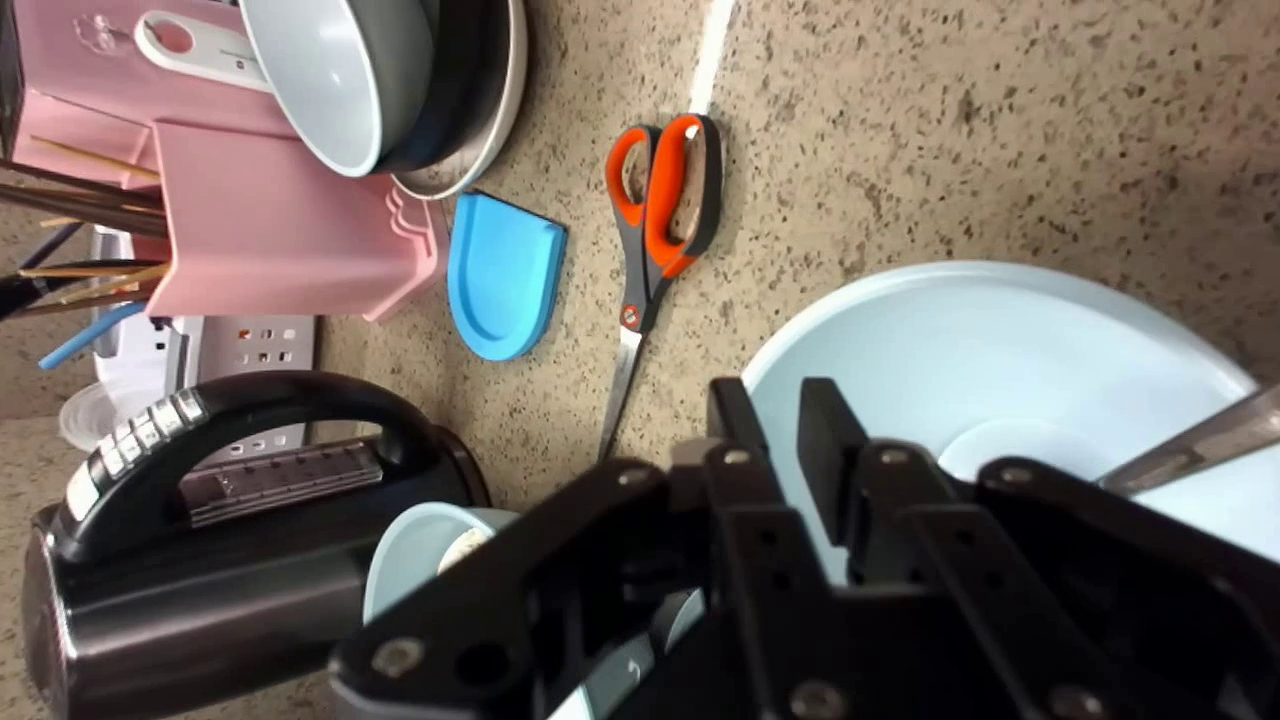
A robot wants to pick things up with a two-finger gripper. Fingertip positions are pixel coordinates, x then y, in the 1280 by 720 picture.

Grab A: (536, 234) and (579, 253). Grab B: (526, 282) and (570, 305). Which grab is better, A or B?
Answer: B

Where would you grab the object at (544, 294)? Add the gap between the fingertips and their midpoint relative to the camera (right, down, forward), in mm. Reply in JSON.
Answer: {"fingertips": [[509, 311], [562, 340]], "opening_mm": 56, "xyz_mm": [-70, -23, 469]}

